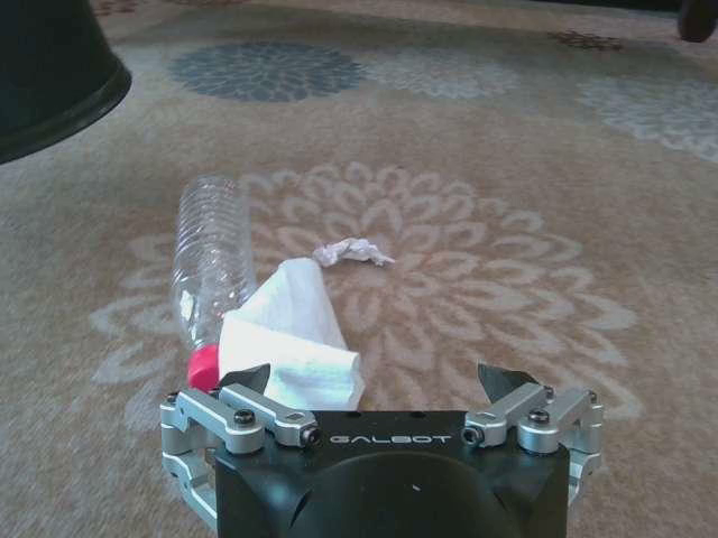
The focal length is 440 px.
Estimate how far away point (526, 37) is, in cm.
116.3
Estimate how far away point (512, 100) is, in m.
0.780
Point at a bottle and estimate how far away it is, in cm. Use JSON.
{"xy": [213, 269], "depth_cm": 32.2}
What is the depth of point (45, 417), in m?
0.282
